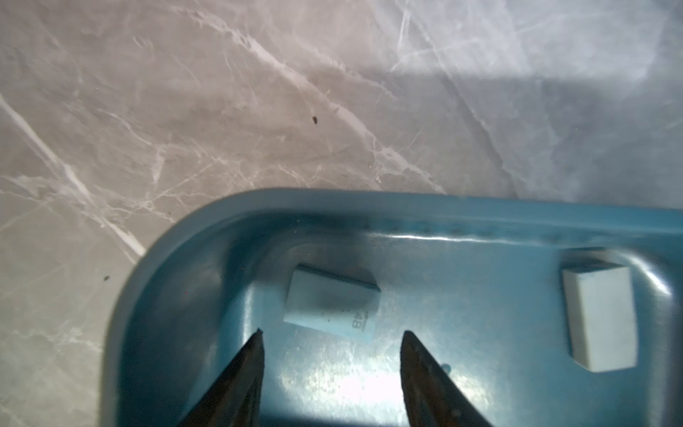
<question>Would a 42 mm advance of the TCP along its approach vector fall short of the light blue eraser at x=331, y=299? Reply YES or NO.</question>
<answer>NO</answer>
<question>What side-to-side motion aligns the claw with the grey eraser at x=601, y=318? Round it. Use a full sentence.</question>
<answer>I need to move sideways to line up with the grey eraser at x=601, y=318, and the move is 5 in right.</answer>
